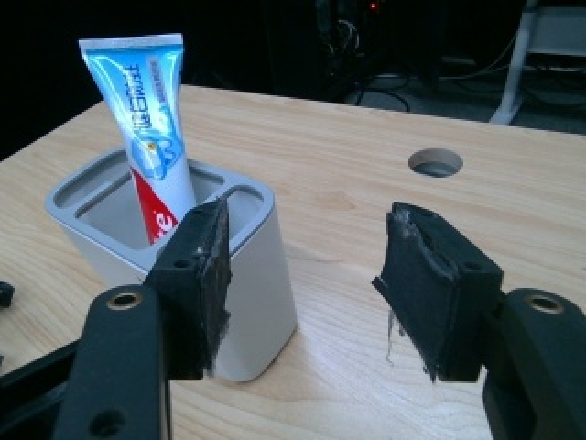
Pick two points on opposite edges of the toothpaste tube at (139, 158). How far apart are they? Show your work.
Physical span ≈ 11.3 cm
Edge pixels: (130, 37), (145, 227)
Apparent span = sqrt((145 - 130)^2 + (227 - 37)^2) = 191 px
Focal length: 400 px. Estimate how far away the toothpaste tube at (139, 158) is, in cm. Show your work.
Depth = focal length * physical span / apparent span = 400 * 11.3 / 191 = 23.7 cm
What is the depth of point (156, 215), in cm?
23.4
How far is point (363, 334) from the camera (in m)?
0.266
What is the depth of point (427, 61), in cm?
149.6
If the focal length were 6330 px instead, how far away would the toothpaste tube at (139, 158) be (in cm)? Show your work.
Depth = focal length * physical span / apparent span = 6330 * 11.3 / 191 = 374.5 cm
